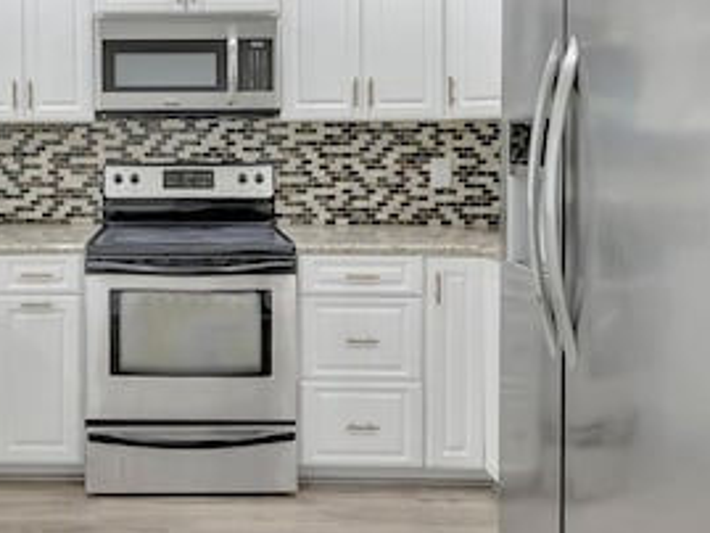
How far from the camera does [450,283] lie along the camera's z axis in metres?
3.04

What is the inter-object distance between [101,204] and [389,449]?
5.13 feet

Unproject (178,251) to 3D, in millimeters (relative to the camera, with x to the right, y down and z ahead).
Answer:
(-650, -53, 2781)

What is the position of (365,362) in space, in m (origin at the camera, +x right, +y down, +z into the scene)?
(0.01, 0.35, 3.04)

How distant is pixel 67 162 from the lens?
331cm

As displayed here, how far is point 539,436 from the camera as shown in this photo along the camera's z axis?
6.55 feet

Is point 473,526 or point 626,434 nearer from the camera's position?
point 626,434

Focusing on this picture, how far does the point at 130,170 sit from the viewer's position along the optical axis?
3.26m

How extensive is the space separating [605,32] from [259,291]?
160cm

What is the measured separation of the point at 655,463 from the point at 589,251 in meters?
0.39

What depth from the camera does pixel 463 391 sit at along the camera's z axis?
10.2ft

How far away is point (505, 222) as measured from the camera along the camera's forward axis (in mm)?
2088

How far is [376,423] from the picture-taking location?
3.07m

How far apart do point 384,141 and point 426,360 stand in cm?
104

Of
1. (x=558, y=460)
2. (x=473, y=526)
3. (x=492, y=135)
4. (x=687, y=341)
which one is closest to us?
(x=687, y=341)

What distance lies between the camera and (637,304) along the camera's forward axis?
1571mm

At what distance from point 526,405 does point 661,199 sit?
2.44ft

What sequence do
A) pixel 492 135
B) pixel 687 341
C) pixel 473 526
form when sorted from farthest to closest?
pixel 492 135 → pixel 473 526 → pixel 687 341

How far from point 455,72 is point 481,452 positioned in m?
1.45

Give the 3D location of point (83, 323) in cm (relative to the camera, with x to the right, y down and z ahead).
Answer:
(-102, 22, 281)

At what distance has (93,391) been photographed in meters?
2.77

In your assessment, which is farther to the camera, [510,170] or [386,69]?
[386,69]
